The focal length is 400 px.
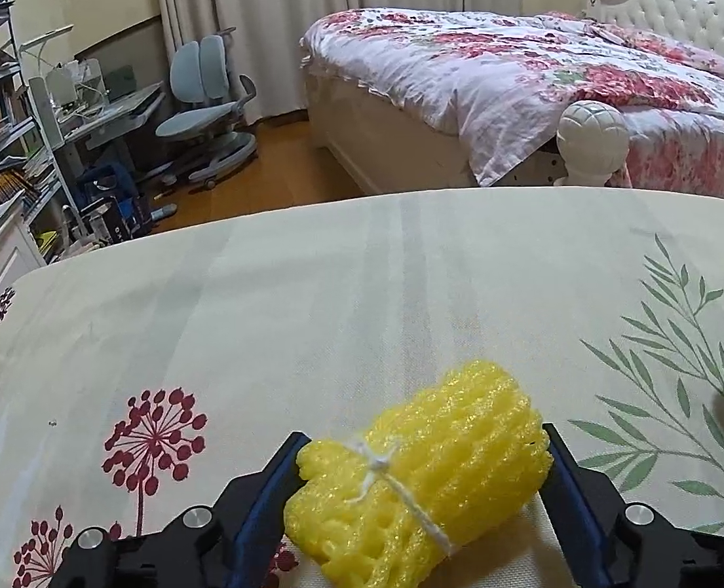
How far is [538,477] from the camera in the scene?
0.083 m

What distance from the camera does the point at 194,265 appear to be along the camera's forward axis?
237mm

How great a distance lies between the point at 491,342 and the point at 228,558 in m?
0.126

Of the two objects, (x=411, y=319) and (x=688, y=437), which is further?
(x=411, y=319)

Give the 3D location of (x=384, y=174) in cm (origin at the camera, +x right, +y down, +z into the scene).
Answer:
(6.0, -34.7, 113.4)

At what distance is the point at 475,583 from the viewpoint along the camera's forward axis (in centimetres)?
8.9

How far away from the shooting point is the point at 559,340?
0.493ft

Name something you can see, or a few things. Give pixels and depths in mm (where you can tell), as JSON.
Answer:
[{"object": "bedspread", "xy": [350, 302], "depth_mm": 188}, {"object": "floral quilt", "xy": [547, 66], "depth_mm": 513}, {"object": "desk chair", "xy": [206, 99], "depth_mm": 1941}, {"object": "yellow foam net", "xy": [419, 498]}]

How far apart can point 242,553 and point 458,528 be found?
0.047 m

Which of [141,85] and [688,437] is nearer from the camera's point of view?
[688,437]

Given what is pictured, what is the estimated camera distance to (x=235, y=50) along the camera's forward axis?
2.075m

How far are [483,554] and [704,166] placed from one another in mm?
781

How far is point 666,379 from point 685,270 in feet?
0.283

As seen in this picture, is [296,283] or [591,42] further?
[591,42]

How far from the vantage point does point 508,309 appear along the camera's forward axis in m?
0.168

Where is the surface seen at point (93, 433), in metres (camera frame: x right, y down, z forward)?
(-0.131, 0.061, 0.153)

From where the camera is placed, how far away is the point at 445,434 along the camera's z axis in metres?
0.086

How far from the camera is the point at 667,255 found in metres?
0.181
